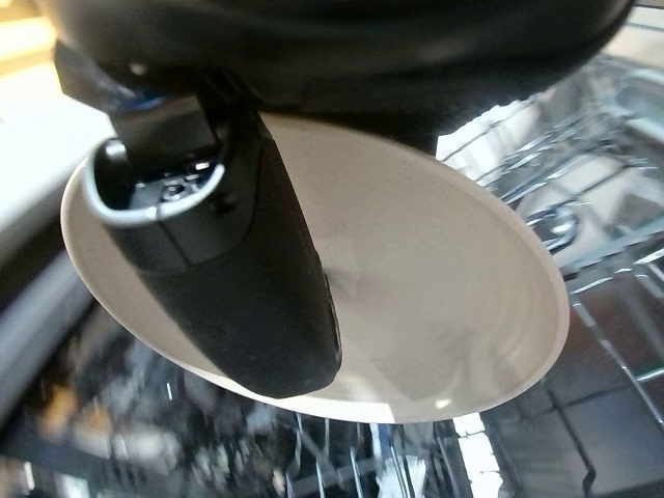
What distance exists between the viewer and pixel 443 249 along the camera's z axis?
113 millimetres

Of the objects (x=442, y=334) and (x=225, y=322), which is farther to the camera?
(x=442, y=334)

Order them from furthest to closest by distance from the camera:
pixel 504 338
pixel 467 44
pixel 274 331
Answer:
pixel 504 338 > pixel 274 331 > pixel 467 44

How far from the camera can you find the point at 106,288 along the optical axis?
0.147 metres

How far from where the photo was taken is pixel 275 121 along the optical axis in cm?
6.8

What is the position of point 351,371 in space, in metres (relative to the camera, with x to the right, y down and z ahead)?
(0.012, 0.072, 0.201)

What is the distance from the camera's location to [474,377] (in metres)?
0.162

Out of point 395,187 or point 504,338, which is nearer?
point 395,187

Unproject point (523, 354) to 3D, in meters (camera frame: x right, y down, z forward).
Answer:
(0.082, 0.041, 0.136)

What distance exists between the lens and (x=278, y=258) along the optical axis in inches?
2.38

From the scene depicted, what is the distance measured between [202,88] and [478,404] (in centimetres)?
18.1

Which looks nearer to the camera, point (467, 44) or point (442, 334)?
point (467, 44)

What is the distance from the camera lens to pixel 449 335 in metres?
0.156

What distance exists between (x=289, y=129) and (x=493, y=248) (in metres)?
0.071

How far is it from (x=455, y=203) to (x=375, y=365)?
0.137 metres

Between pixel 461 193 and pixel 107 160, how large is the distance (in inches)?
2.94

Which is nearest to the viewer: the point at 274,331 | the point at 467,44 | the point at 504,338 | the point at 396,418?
the point at 467,44

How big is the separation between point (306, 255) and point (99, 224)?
0.307 ft

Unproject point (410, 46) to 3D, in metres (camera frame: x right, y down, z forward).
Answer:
(0.011, -0.030, 0.045)

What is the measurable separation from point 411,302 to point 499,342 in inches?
1.67

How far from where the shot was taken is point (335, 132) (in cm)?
6.9

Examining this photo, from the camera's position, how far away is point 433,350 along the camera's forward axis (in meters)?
0.169

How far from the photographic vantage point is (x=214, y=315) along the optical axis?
6.3 cm
